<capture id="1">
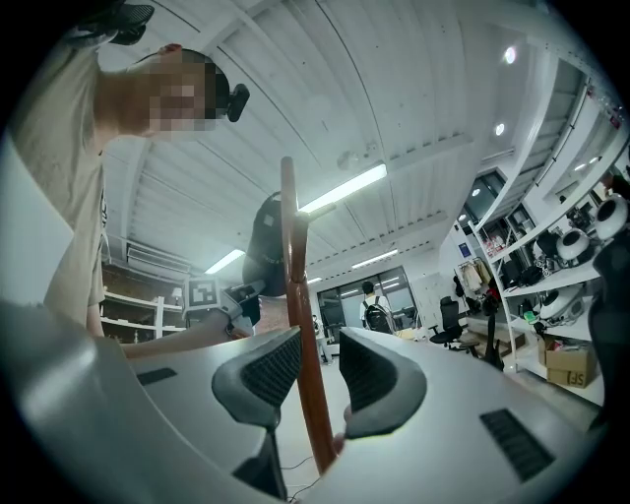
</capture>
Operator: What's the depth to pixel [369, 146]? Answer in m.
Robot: 1.36 metres, roughly.
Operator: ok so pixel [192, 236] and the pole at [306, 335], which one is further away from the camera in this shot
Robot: Pixel [192, 236], by depth.
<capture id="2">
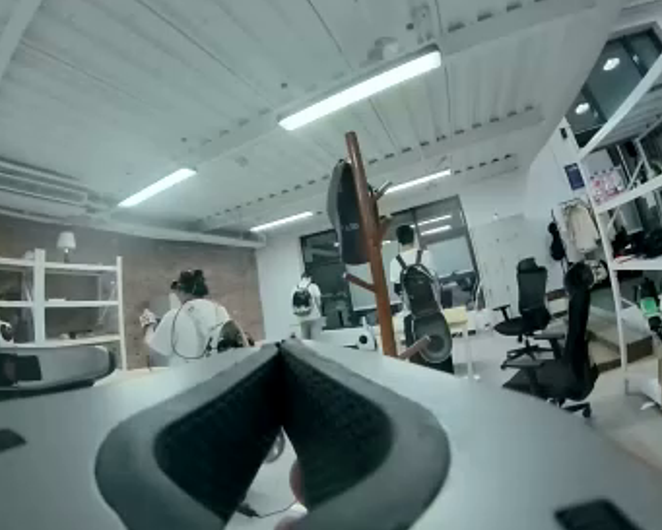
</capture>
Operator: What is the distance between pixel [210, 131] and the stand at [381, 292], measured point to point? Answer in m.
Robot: About 2.41 metres.
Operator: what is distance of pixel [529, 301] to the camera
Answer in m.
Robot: Its depth is about 3.29 metres.
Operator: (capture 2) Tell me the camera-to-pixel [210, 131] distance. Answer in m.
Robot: 2.34 metres or so.
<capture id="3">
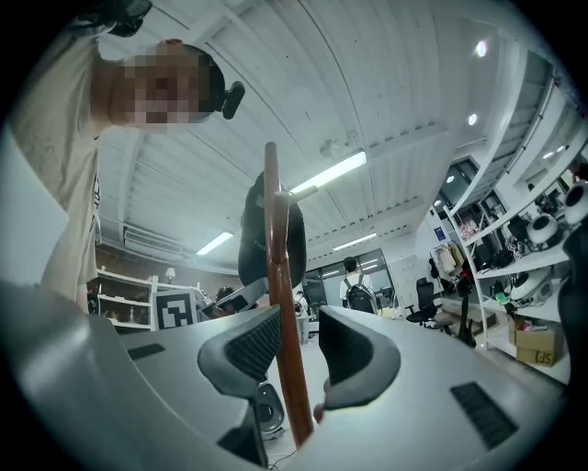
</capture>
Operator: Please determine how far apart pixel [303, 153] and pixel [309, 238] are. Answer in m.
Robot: Roughly 2.40 metres in a straight line.
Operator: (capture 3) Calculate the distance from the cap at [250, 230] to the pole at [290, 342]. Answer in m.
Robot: They're about 0.20 metres apart.
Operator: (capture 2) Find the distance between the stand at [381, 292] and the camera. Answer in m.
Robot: I'd estimate 0.70 metres.
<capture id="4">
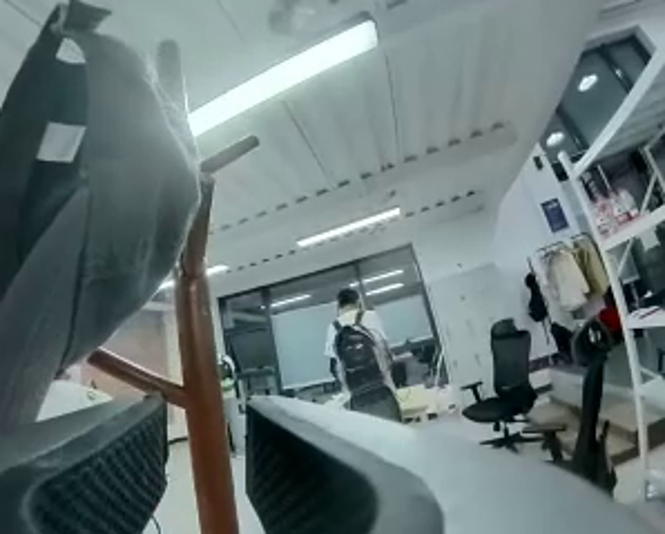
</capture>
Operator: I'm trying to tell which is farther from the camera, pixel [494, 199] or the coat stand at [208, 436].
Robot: Pixel [494, 199].
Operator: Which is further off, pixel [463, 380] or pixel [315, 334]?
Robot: Pixel [315, 334] is the more distant one.
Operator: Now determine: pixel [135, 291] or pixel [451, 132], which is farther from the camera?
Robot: That's pixel [451, 132].
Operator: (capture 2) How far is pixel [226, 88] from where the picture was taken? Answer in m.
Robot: Roughly 1.84 metres.
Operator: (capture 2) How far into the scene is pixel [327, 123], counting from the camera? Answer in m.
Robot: About 2.62 metres.
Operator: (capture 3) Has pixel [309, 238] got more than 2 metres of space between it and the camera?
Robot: yep
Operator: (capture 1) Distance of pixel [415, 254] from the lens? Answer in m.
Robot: I'd estimate 4.44 metres.
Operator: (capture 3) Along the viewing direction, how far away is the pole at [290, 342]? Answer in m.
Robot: That's 0.15 metres.
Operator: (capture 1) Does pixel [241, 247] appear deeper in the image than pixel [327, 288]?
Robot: nope
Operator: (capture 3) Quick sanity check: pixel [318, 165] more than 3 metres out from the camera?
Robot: nope
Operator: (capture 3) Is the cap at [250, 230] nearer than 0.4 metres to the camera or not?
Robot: yep
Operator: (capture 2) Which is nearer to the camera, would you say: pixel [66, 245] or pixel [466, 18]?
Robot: Pixel [466, 18] is closer.
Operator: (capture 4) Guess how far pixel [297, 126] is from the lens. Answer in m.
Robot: Estimated at 2.39 metres.
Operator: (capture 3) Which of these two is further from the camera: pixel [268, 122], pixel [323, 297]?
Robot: Looks like pixel [323, 297].
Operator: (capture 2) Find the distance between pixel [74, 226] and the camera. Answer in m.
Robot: About 3.10 metres.
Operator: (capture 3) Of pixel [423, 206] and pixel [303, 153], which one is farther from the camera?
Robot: Pixel [423, 206] is further away.
